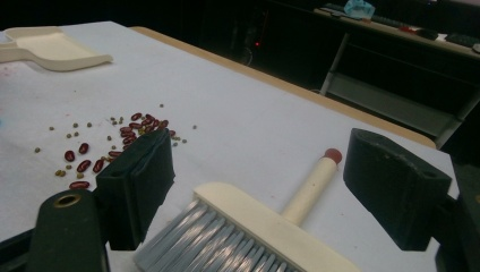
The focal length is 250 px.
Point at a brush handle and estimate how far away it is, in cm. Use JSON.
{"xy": [302, 202], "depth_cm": 25.2}
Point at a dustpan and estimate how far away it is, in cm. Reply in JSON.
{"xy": [41, 44], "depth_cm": 44.8}
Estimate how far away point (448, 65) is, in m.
0.942
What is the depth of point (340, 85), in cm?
163.9
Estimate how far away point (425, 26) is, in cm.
146.9
